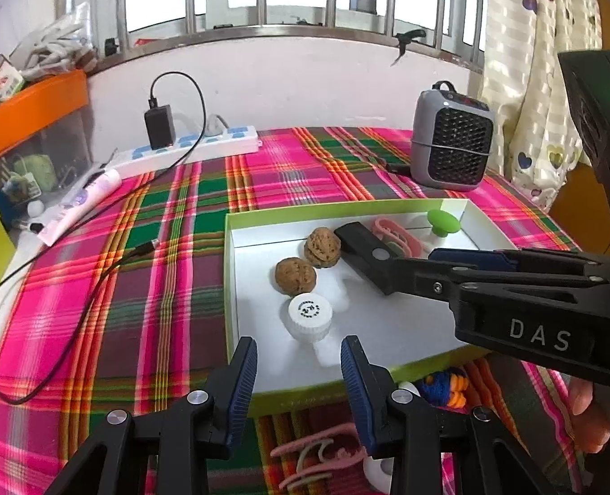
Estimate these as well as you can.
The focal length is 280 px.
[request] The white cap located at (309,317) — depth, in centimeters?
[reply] 15.7 centimeters.
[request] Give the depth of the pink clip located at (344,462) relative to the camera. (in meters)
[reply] 0.098 meters.
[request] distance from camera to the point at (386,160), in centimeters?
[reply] 39.8 centimeters.
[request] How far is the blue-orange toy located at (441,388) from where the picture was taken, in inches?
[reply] 5.0 inches.
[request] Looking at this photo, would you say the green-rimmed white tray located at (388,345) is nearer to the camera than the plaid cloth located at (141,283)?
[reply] Yes.
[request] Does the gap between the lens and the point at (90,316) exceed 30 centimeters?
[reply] No.
